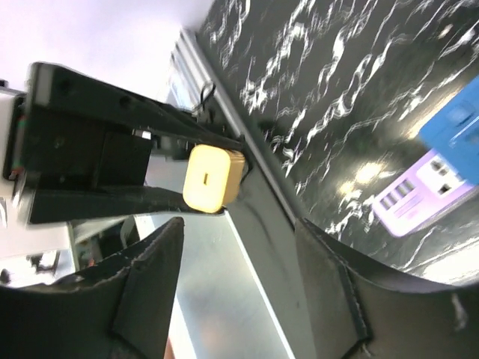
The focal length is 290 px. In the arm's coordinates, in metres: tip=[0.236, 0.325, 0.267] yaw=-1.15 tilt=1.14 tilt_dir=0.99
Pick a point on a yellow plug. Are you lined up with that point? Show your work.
Yellow plug: at (215, 168)
Going straight down, the gripper lands at: (410, 200)
Offset right in the picture ≈ -0.043 m
Offset up in the picture ≈ 0.029 m
Picture right, in the arm's axes = (cos(yaw), sin(yaw)) = (cos(-1.15), sin(-1.15)) = (0.408, -0.913)
Picture up, in the arm's axes = (-sin(yaw), cos(yaw)) = (0.913, 0.408)
Move = offset right · picture right + offset up · picture up = -0.043 · (0.408, -0.913) + 0.029 · (0.913, 0.408) = (0.009, 0.051) m
Target = tip + move = (0.236, 0.325) + (0.009, 0.051) = (0.245, 0.376) m
Length of the move = √(0.009² + 0.051²) = 0.052 m
Lined up (within 0.02 m)? 0.052 ≥ 0.02, so no
